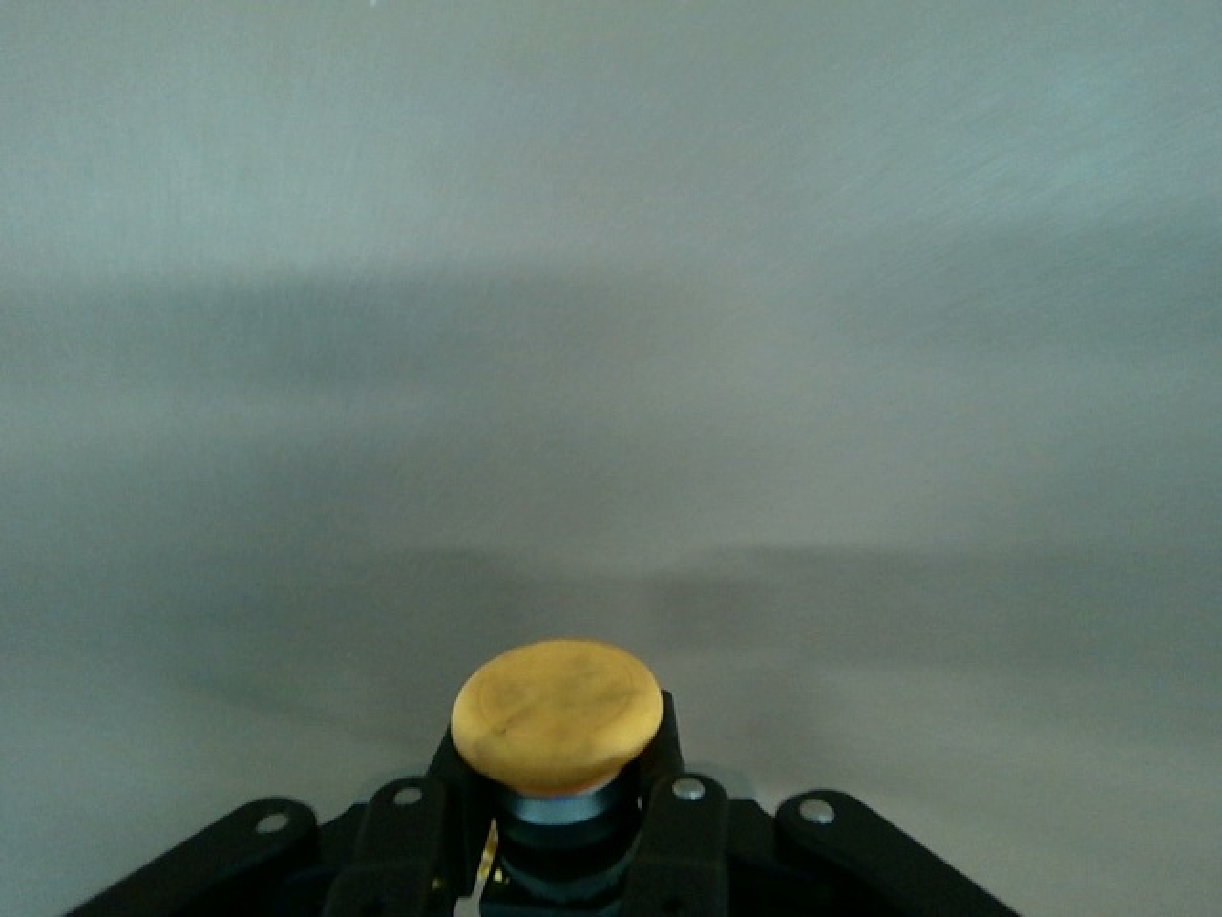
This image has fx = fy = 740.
The camera sees the button at a depth of 5.1 in.
